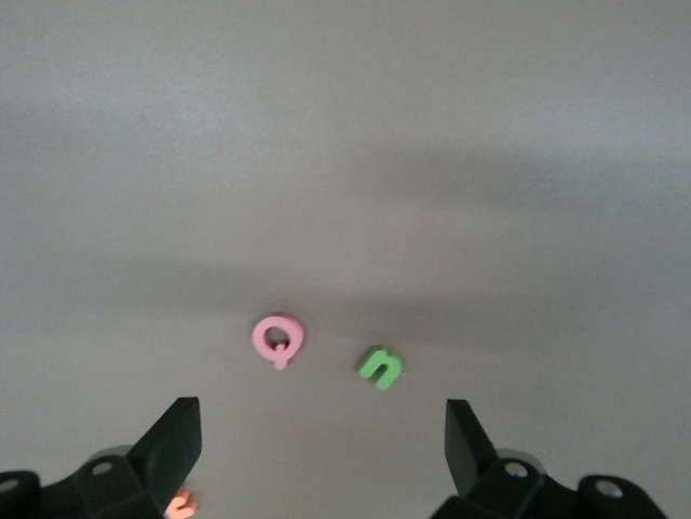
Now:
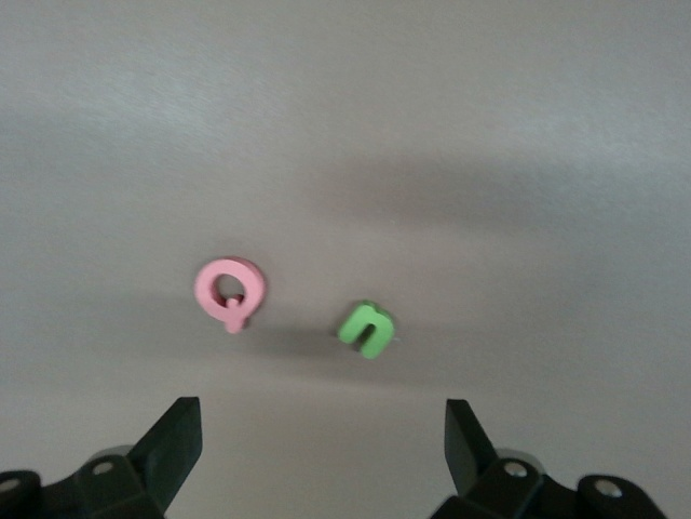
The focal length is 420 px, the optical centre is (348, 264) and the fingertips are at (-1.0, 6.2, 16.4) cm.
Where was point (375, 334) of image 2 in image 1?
[387, 371]
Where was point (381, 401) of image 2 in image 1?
[392, 421]
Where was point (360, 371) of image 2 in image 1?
[374, 399]
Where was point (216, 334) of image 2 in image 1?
[267, 369]
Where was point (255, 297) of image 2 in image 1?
[297, 342]
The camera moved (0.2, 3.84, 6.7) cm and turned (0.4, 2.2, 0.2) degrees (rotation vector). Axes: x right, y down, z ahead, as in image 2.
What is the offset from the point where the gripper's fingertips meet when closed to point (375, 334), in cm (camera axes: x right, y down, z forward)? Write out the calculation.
Match in image 1: (387, 371)
Lens distortion: small
Without the rotation = (387, 371) rotated by (-0.4, -2.2, -0.2) degrees = (371, 374)
Disparity in y = 374 - 334 = 40 px
Pixels from centre = 374 - 264 = 110 px
Depth = (focal length * move down - pixels from centre * move ahead) / disparity = (420 * 3.84 - 110 * 6.7) / 40 = (1612.8 - 737) / 40 = 875.8 / 40 = 21.9 cm
Right of the camera = (x - centre x) * depth / focal length = (375 - 348) * 21.9 / 420 = 1.4 cm
Down from the camera = (y - centre y) * depth / focal length = (334 - 264) * 21.9 / 420 = 3.6 cm
From the fingertips = (right, down, depth) - fingertips = (1.4, 3.6, 21.9) - (-1.0, 6.2, 16.4) = (2.4, -2.6, 5.5) cm
Between the fingers? no
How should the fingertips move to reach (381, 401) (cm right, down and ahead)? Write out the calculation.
Match in image 1: (392, 421)
Lens distortion: small
Without the rotation = (392, 421) rotated by (-0.4, -2.2, -0.2) degrees = (376, 424)
Disparity in y = 424 - 401 = 23 px
Pixels from centre = 424 - 264 = 160 px
Depth = (focal length * move down - pixels from centre * move ahead) / disparity = (420 * 3.84 - 160 * 6.7) / 23 = (1612.8 - 1072) / 23 = 540.8 / 23 = 23.5 cm
Right of the camera = (x - centre x) * depth / focal length = (381 - 348) * 23.5 / 420 = 1.8 cm
Down from the camera = (y - centre y) * depth / focal length = (401 - 264) * 23.5 / 420 = 7.7 cm
From the fingertips = (right, down, depth) - fingertips = (1.8, 7.7, 23.5) - (-1.0, 6.2, 16.4) = (2.8, 1.5, 7.1) cm
Between the fingers? no
